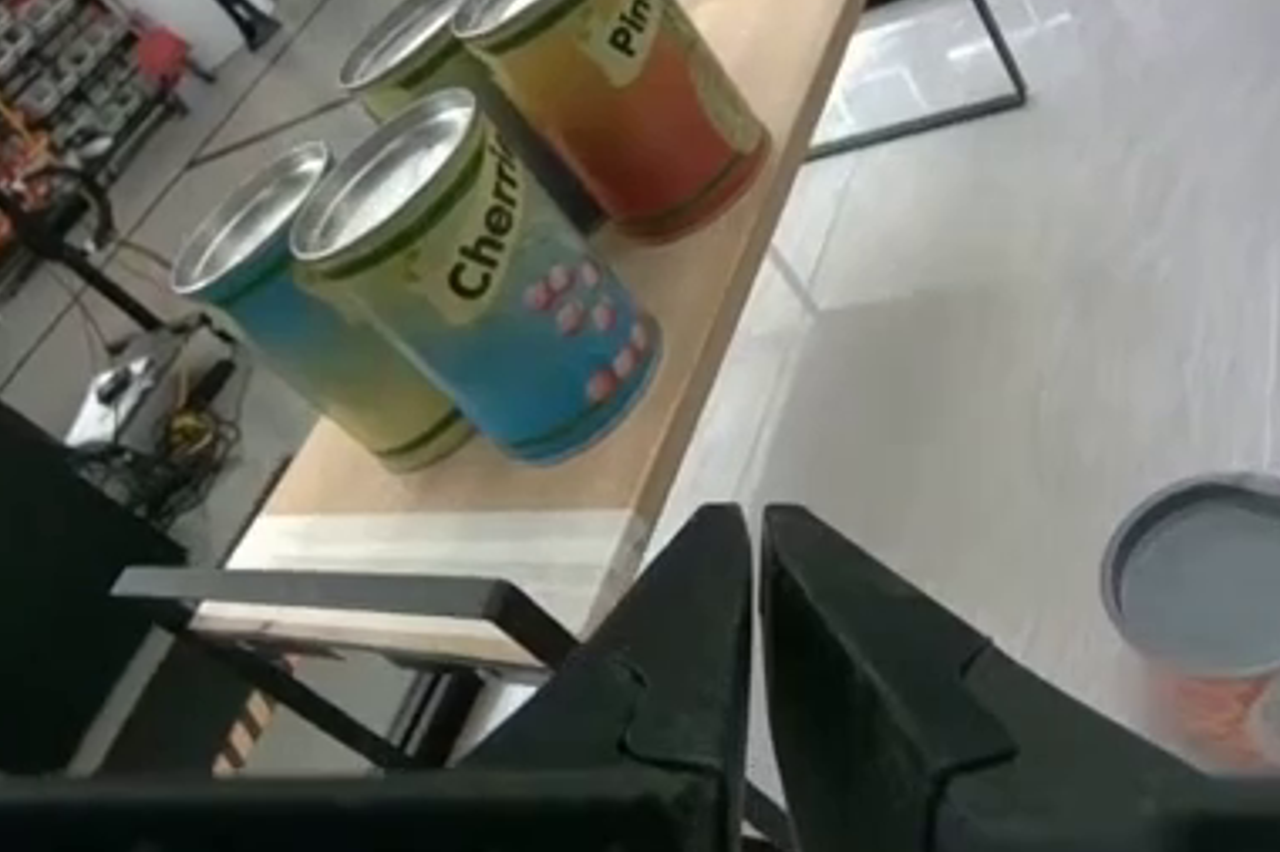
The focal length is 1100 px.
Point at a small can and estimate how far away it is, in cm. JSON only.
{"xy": [436, 244], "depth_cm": 28.8}
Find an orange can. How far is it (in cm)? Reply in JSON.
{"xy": [581, 31], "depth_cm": 33.6}
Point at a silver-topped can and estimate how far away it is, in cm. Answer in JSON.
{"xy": [318, 345], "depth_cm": 34.9}
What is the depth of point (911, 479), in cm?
45.0
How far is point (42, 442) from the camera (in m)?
2.487
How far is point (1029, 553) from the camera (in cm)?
39.6
